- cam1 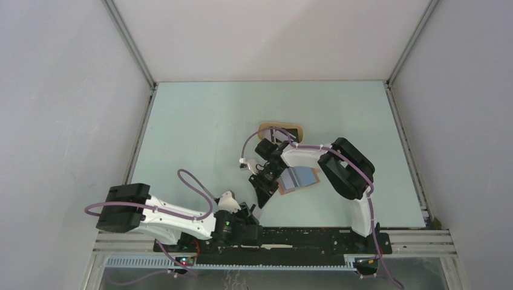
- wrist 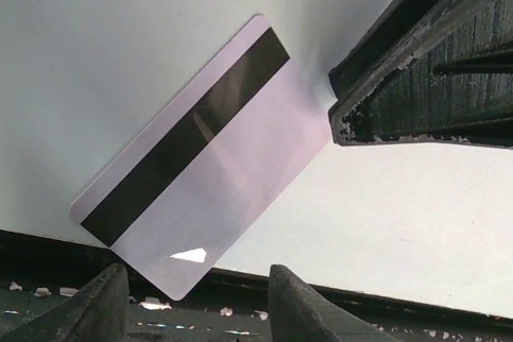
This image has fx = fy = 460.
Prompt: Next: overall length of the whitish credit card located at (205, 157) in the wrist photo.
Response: 8.7 centimeters

